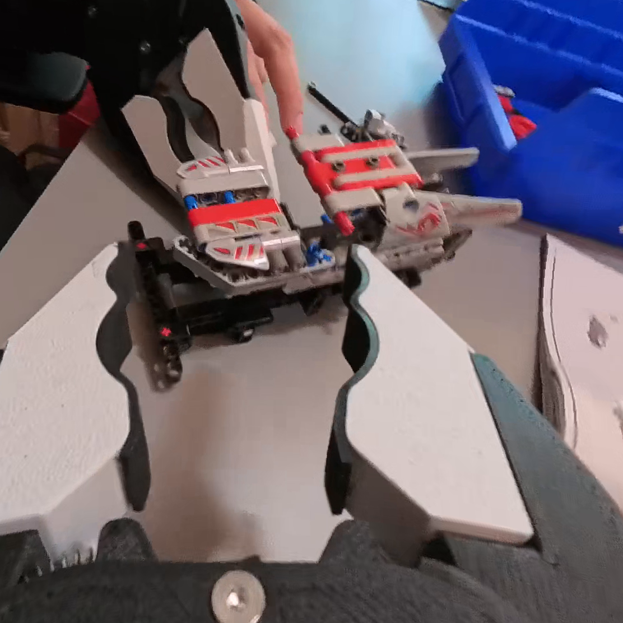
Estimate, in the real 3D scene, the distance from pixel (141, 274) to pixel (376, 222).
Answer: 11.4 cm.
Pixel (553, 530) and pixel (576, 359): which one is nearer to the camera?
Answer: Pixel (553, 530).
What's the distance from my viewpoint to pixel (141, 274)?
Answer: 21.2 cm.
